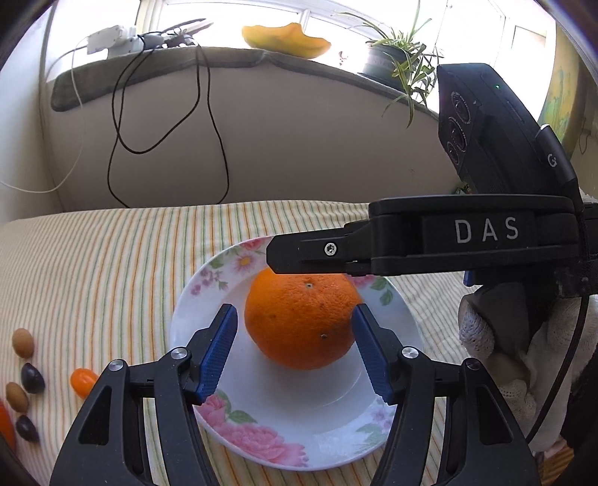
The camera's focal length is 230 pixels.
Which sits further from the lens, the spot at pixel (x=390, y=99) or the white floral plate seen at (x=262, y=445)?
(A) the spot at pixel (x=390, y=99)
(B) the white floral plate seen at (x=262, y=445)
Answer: (A)
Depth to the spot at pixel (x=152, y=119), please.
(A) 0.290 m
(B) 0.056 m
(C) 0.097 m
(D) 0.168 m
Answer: (A)
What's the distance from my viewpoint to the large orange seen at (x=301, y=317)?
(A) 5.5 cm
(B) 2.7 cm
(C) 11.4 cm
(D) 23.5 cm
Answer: (C)
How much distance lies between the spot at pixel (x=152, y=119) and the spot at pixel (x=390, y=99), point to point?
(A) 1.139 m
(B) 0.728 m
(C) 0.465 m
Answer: (C)
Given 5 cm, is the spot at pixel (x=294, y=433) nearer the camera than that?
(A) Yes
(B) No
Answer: (B)
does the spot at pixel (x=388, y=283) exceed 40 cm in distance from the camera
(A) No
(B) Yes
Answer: (A)
